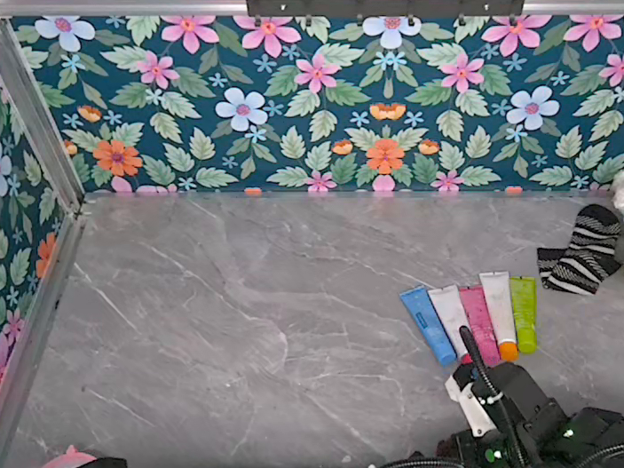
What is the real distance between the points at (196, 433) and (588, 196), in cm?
84.2
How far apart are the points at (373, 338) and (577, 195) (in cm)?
52.6
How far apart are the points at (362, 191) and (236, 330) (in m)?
0.387
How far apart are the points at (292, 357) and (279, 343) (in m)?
0.034
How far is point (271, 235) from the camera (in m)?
1.165
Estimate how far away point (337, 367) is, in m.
0.996
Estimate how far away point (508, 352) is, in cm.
99.2
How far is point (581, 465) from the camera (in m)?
0.603
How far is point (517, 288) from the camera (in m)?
1.080
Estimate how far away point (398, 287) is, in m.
1.092
